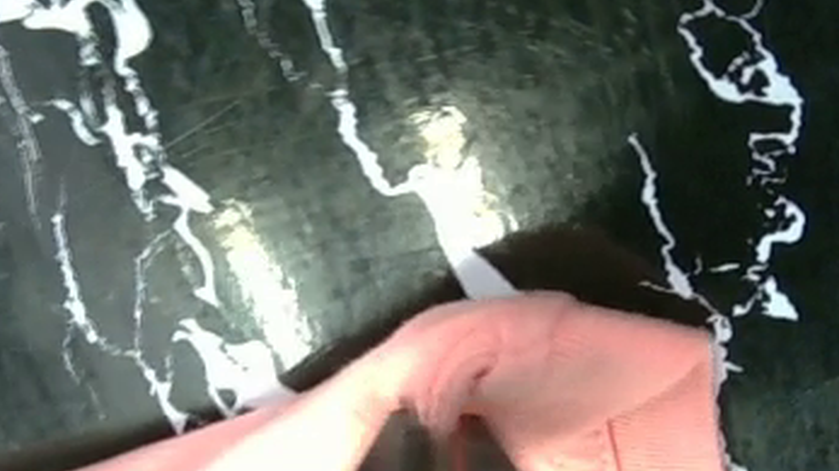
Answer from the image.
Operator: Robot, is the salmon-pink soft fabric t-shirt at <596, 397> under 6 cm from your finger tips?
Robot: Yes.
